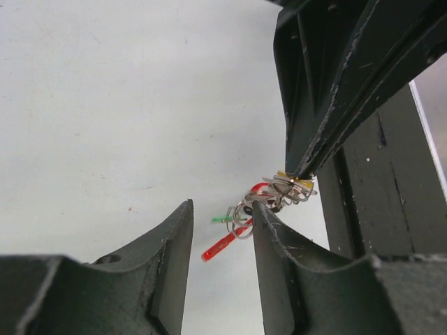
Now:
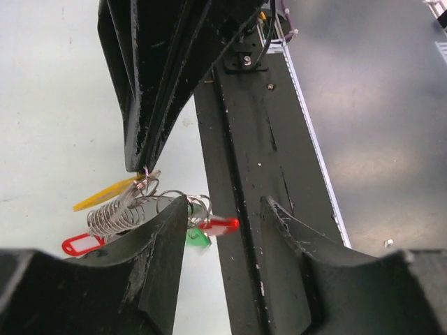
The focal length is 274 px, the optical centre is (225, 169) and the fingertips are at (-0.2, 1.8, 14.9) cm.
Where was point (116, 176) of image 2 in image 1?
[234, 169]
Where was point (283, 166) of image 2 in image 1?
[394, 162]
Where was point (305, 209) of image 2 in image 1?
[417, 207]
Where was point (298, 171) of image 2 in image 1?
[410, 167]
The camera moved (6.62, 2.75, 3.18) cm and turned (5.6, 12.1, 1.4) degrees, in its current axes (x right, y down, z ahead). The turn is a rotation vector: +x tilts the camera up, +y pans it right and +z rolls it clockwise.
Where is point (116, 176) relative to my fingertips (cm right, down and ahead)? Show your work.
In image 1: (234, 169)
Lens distortion: small
With the camera's turn undone = (234, 169) rotated by (-5.6, -12.1, -1.4) degrees = (176, 197)
Disparity in x = 176 - 116 = 60 px
Pixels from centre = 176 - 225 = -49 px
Depth = (focal length * move right - pixels from centre * move ahead) / disparity = (274 * 6.62 - (-49) * 3.18) / 60 = (1813.88 - (-155.82)) / 60 = 1969.7 / 60 = 32.8 cm
Right of the camera = (x - centre x) * depth / focal length = (116 - 225) * 32.8 / 274 = -13.0 cm
Down from the camera = (y - centre y) * depth / focal length = (176 - 169) * 32.8 / 274 = 0.8 cm
From the fingertips = (right, down, depth) - fingertips = (-13.0, 0.8, 32.8) - (-0.2, 1.8, 14.9) = (-12.8, -1.0, 17.9) cm
Between the fingers? no
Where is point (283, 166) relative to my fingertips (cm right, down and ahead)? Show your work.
In image 1: (394, 162)
Lens distortion: small
With the camera's turn undone = (394, 162) rotated by (-5.6, -12.1, -1.4) degrees = (323, 185)
Disparity in x = 323 - 283 = 40 px
Pixels from centre = 323 - 225 = 98 px
Depth = (focal length * move right - pixels from centre * move ahead) / disparity = (274 * 6.62 - 98 * 3.18) / 40 = (1813.88 - 311.64) / 40 = 1502.24 / 40 = 37.6 cm
Right of the camera = (x - centre x) * depth / focal length = (283 - 225) * 37.6 / 274 = 8.0 cm
Down from the camera = (y - centre y) * depth / focal length = (166 - 169) * 37.6 / 274 = -0.4 cm
From the fingertips = (right, down, depth) - fingertips = (8.0, -0.4, 37.6) - (-0.2, 1.8, 14.9) = (8.2, -2.2, 22.7) cm
Between the fingers? no
